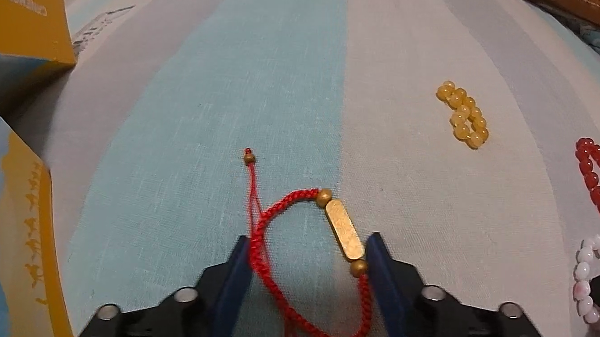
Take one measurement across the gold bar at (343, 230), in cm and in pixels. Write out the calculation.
Actual size ≈ 2.9 cm
Edges: (329, 201), (358, 259)
Apparent size = √((358 - 329)² + (259 - 201)²) = 65 px
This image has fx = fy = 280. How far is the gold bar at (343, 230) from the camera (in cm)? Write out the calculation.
Depth = focal length × actual size / apparent size = 280 × 2.9 / 65 = 12.5 cm
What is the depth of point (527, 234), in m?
0.121
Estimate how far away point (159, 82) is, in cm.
18.6
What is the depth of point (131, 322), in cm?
6.5
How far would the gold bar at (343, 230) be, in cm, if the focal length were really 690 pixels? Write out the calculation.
Depth = focal length × actual size / apparent size = 690 × 2.9 / 65 = 30.8 cm
